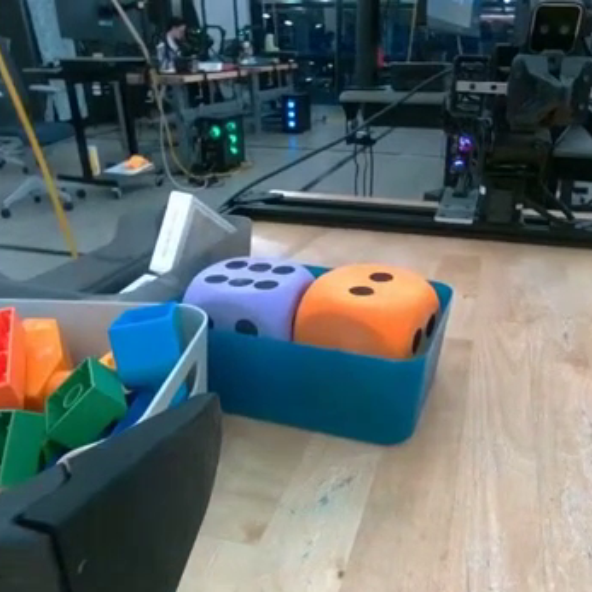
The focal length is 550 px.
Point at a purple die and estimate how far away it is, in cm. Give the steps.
Position in the image: (244, 299)
Edges: (190, 284), (297, 302)
Size in the image = √((297 - 190)² + (302 - 284)²) = 109 px
Real size ≈ 7.6 cm
Depth = focal length × real size / size in the image = 550 × 7.6 / 109 = 38.3 cm
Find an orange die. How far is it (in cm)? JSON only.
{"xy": [365, 311], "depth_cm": 34.7}
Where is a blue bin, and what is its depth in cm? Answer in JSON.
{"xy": [321, 384], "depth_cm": 33.9}
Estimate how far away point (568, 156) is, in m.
0.987
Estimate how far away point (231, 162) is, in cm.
463.8
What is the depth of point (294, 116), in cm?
552.5
